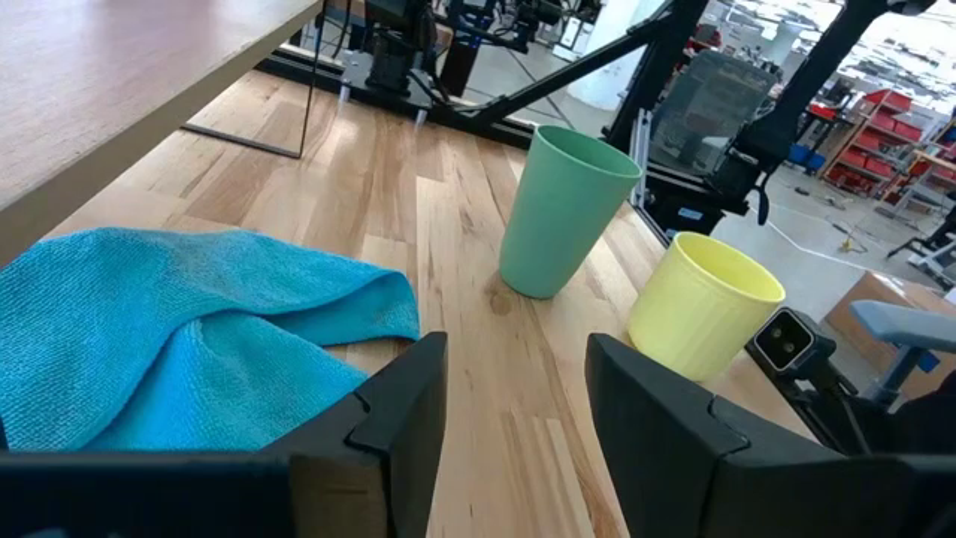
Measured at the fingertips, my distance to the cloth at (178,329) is 173mm.
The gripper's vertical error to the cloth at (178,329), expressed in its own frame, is 39mm down.
